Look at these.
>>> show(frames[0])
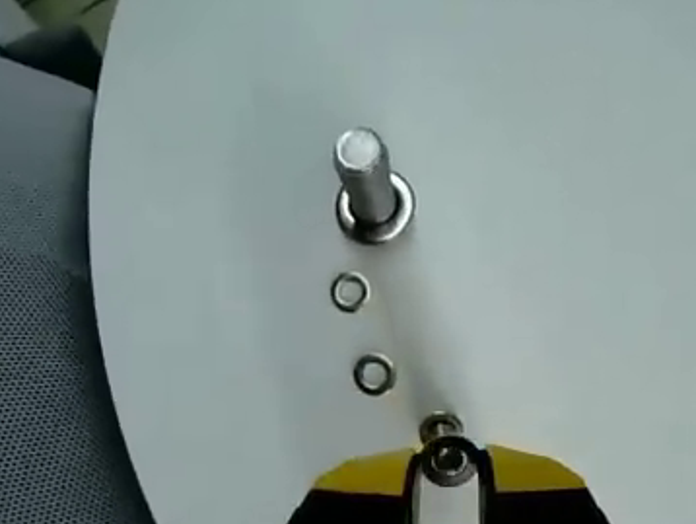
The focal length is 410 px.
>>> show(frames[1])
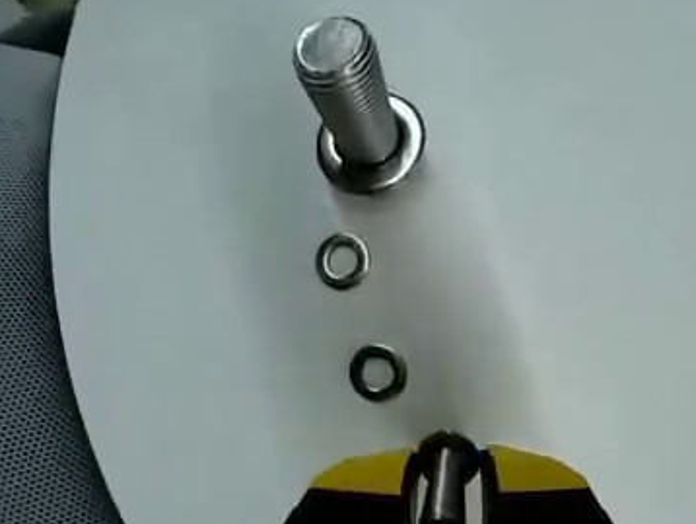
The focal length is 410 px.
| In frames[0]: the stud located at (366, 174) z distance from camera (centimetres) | 14.0 |
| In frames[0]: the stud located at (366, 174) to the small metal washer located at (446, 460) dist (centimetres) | 9.7 |
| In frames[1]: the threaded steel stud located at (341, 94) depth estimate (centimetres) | 9.0 |
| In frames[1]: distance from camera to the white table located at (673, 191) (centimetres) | 11.8 |
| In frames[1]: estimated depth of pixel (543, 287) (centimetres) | 12.6 |
